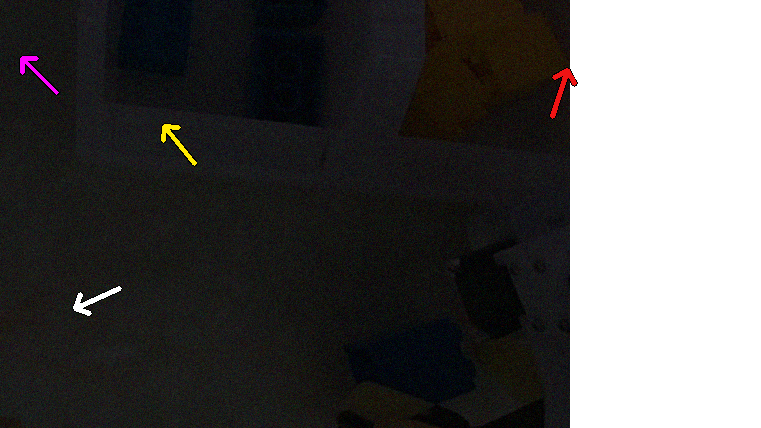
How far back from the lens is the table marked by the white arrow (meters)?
The depth is 0.280 metres.

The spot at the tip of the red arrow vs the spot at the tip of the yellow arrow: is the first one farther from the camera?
yep

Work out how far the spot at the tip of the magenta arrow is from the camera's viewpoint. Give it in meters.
0.298 metres, roughly.

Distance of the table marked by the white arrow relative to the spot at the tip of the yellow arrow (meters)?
The distance is about 0.091 metres.

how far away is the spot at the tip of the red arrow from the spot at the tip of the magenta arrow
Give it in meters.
Roughly 0.267 metres.

